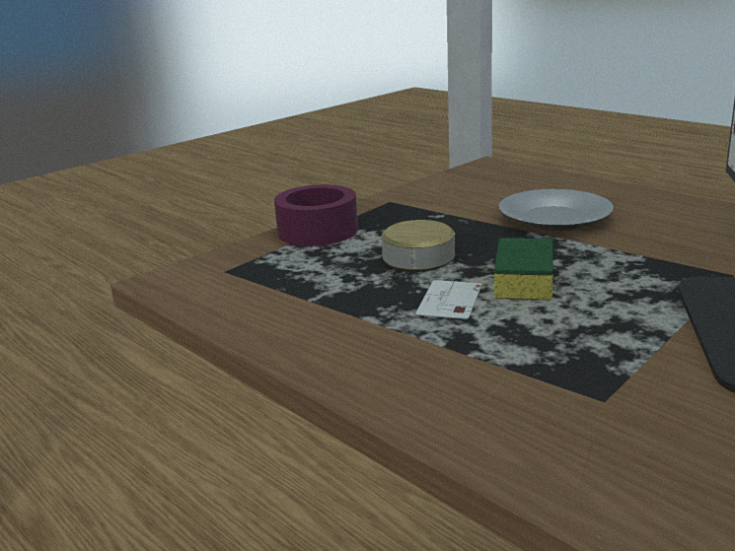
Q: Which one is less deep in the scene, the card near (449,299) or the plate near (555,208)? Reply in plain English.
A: The card, I think.
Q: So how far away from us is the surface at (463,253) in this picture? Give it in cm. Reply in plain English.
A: Somewhere near 94.1 cm.
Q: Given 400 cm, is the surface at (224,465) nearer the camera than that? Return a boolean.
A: True
